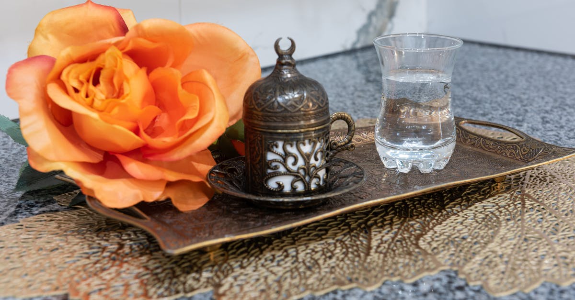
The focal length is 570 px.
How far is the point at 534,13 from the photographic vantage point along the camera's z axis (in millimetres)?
1449

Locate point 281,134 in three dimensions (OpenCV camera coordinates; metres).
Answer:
(0.00, -0.01, 0.47)

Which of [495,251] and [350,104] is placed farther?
[350,104]

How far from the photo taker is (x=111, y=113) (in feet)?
1.47

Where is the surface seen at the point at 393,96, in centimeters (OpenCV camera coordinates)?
(11, -5, 58)

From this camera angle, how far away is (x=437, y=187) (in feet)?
1.69

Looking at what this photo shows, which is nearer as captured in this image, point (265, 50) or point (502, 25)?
point (265, 50)

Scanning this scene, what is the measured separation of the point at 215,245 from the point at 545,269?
25 cm

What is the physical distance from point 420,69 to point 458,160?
12 centimetres

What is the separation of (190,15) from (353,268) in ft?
2.66

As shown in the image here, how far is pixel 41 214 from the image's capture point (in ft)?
1.75

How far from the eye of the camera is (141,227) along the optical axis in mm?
431

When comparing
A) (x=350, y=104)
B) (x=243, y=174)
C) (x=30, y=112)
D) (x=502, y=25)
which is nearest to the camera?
(x=30, y=112)

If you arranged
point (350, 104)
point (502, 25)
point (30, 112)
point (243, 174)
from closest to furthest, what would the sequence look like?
point (30, 112) → point (243, 174) → point (350, 104) → point (502, 25)

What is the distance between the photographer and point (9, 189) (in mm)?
609

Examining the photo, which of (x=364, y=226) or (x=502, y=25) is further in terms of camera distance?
(x=502, y=25)

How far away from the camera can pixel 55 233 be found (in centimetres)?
49

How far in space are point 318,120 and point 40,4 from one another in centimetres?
63

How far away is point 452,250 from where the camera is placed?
0.46 m

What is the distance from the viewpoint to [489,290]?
0.41 metres

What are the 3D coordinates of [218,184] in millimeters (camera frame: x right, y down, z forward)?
(-59, 29, 486)

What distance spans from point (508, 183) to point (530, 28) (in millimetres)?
1015

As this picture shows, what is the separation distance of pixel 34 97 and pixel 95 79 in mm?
52
